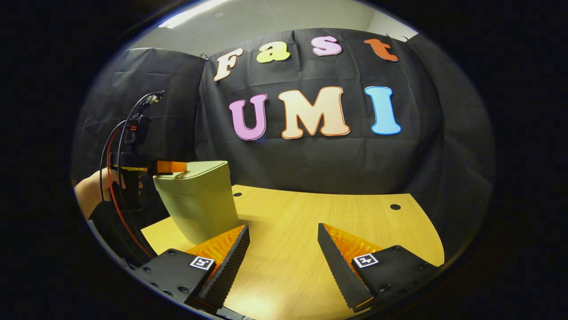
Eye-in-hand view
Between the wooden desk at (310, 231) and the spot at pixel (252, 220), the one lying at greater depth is the spot at pixel (252, 220).
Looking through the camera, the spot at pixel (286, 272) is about 30.6 centimeters away.
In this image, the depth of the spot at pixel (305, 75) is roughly 64.6 centimeters.
